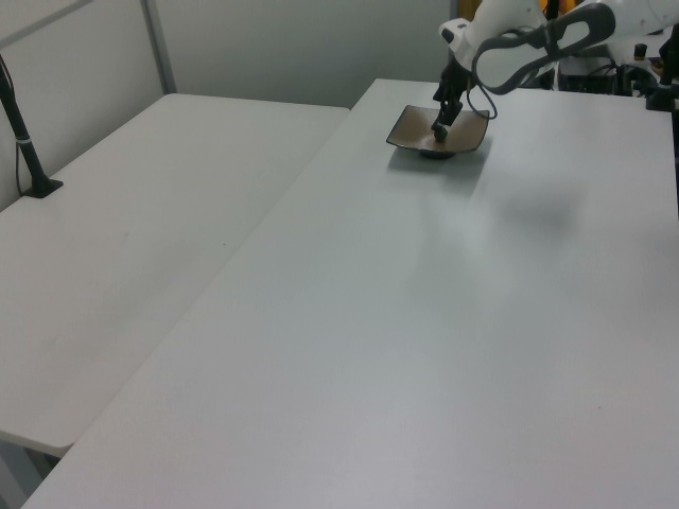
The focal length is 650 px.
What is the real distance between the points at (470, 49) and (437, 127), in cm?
20.3
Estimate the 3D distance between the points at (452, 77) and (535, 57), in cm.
25.8
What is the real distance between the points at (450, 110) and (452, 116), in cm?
1.5
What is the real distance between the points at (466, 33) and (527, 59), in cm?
20.2
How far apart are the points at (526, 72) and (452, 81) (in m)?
0.236
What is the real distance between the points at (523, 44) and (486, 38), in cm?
14.7
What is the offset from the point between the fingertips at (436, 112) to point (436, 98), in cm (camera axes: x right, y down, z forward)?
0.3, -3.8, 2.0
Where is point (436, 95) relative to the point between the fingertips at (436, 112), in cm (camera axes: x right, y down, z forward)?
0.2, -4.2, 1.5
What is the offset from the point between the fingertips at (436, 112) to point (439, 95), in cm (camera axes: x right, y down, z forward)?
0.9, -4.1, 1.4
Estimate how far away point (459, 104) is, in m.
1.336
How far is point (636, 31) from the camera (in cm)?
101.3
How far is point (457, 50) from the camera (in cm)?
128.6
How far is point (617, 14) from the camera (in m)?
0.999
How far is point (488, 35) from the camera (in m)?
1.216
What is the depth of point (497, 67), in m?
1.131
